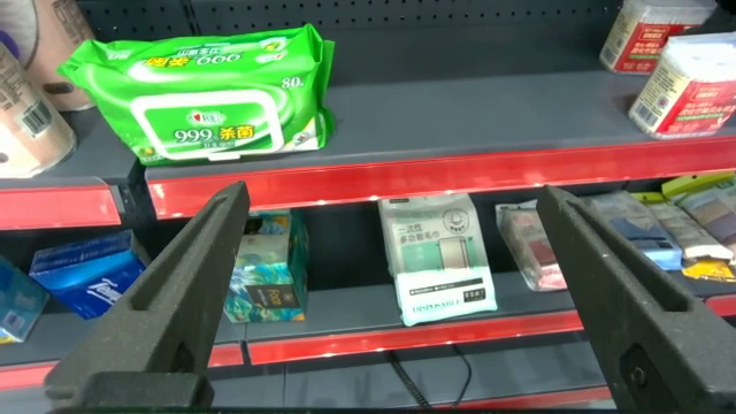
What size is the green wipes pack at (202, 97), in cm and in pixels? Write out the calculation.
True span ≈ 19.1 cm
Endpoints: (97, 105), (326, 88)
Span in pixels = √((326 - 97)² + (105 - 88)²) = 230 px
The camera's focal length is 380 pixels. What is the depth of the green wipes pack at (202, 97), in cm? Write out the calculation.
Depth = focal length · true span / span in pixels = 380 · 19.1 / 230 = 31.6 cm
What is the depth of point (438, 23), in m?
0.561
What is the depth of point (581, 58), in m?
0.501
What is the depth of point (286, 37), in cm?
32.9
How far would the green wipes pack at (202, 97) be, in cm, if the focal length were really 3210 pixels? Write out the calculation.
Depth = focal length · true span / span in pixels = 3210 · 19.1 / 230 = 266.6 cm
